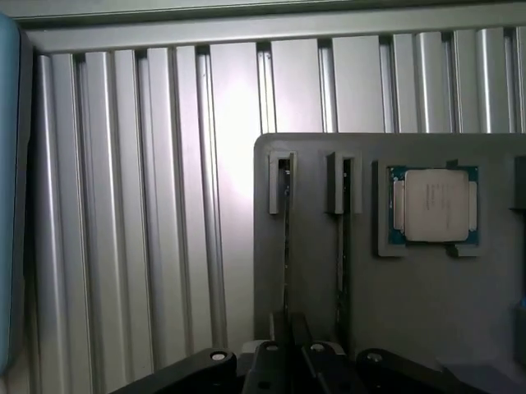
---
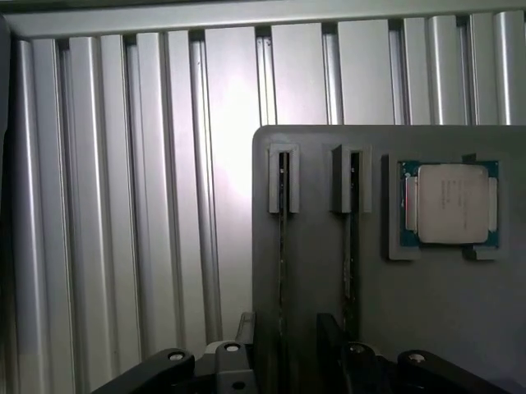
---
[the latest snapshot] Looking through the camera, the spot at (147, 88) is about 0.192 meters away.
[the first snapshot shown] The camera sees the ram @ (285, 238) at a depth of 0.200 meters.
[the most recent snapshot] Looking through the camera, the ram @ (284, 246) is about 0.179 meters away.
